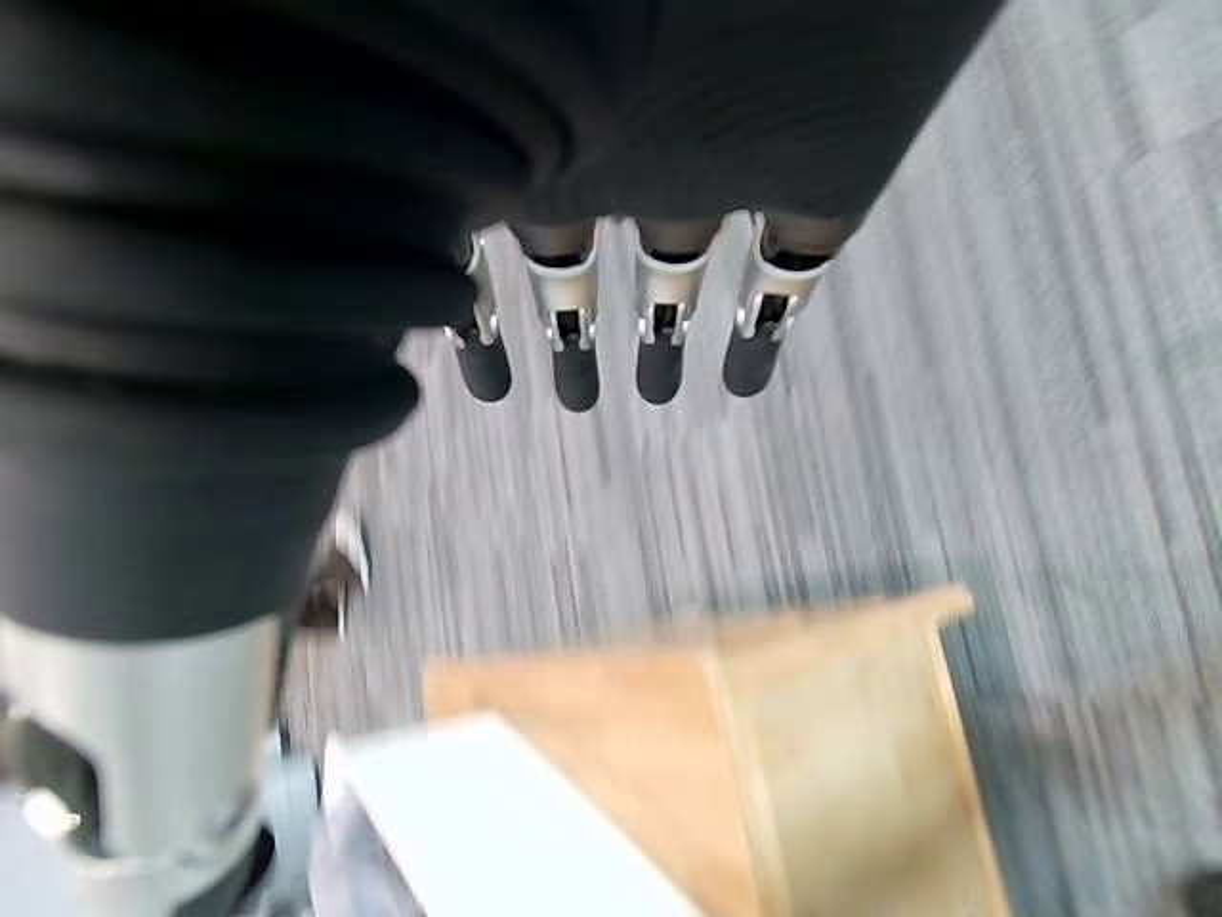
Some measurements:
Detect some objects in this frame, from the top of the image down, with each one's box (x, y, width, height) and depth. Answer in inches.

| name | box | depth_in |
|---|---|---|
| wooden box | [426, 586, 584, 331] | 15.6 |
| white board | [323, 716, 378, 201] | 16.1 |

